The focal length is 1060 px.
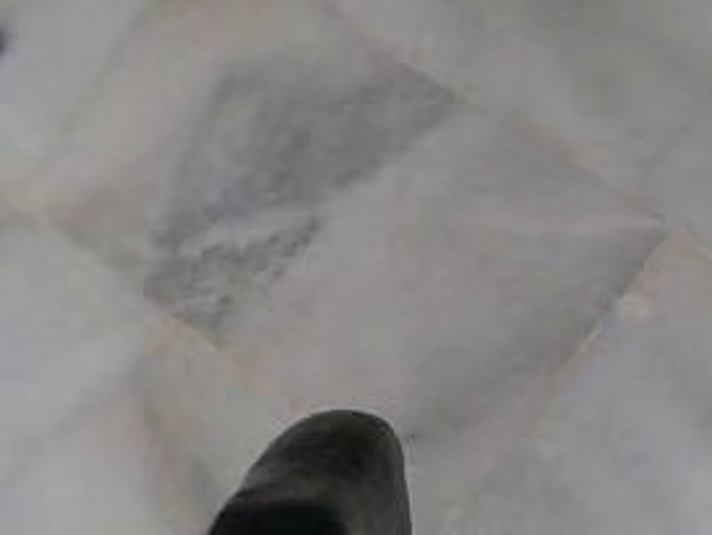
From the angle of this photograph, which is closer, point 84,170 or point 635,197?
point 635,197

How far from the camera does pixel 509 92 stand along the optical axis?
0.775 m

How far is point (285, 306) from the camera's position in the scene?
2.497 ft

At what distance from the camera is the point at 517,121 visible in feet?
2.507

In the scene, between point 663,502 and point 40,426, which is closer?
point 663,502

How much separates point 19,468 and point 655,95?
1.731ft

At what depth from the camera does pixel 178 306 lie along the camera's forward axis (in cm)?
78.4

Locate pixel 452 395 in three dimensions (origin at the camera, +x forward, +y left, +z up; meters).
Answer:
(0.703, -0.065, -0.087)

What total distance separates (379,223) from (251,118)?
139 millimetres

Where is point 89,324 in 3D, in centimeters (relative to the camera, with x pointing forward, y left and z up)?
(79.8, 19.4, -4.4)

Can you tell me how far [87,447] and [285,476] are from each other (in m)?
0.716

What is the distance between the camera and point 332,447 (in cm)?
8.7

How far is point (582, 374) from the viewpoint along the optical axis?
0.684 metres

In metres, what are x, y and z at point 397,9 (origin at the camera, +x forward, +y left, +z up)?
(0.830, -0.034, 0.196)

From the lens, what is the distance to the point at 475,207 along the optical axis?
74.8 cm

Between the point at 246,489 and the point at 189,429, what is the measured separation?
684mm

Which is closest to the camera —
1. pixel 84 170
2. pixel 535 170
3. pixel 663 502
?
pixel 663 502

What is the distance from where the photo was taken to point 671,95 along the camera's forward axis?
0.740 metres

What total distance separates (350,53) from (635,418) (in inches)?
14.04

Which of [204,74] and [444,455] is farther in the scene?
[204,74]

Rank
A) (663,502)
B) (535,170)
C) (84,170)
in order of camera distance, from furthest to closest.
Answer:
(84,170)
(535,170)
(663,502)

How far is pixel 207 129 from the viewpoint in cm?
83.4

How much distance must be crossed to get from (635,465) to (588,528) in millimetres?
51
